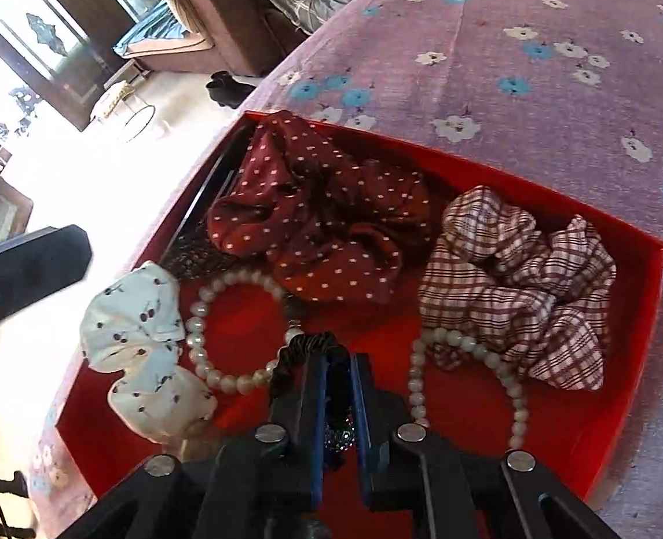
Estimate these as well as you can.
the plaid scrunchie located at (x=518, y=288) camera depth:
118 mm
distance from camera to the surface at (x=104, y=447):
169 mm
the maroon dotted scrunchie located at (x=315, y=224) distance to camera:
148 mm
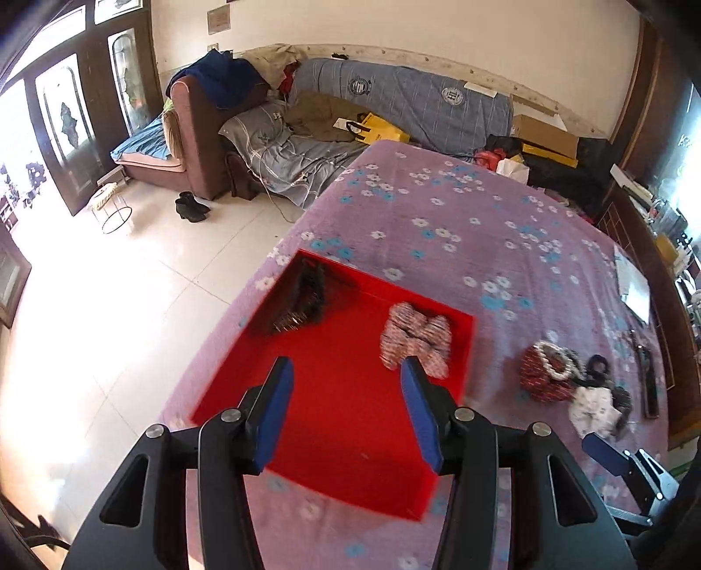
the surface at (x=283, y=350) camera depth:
287 mm
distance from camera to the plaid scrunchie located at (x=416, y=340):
278 mm
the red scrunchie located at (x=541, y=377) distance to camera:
259 mm
